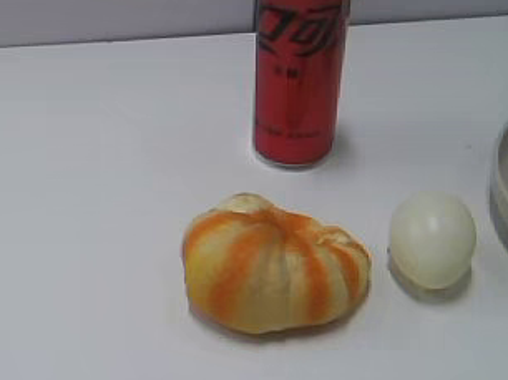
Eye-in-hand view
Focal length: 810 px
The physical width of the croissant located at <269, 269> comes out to 9.5 cm.
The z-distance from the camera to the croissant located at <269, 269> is 40.6 cm.
